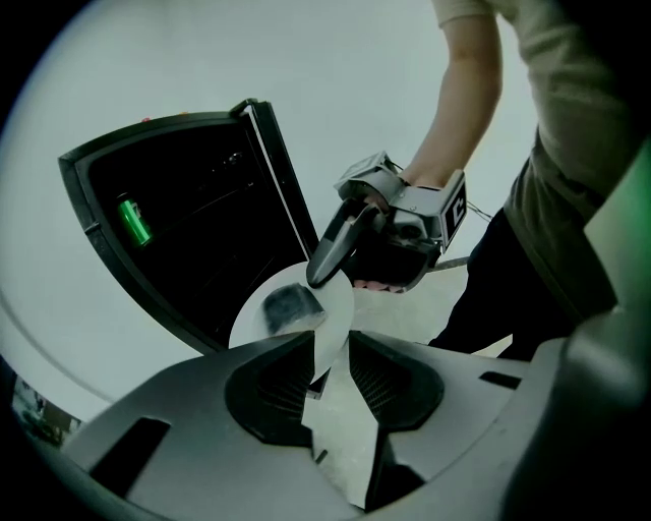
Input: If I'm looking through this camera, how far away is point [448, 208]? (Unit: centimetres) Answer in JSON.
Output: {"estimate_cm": 10.5}
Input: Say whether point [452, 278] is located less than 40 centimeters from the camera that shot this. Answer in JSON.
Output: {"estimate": false}
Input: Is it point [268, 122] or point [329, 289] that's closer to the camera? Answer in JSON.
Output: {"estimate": "point [329, 289]"}
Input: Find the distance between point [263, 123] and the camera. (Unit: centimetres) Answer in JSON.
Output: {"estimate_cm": 26.1}
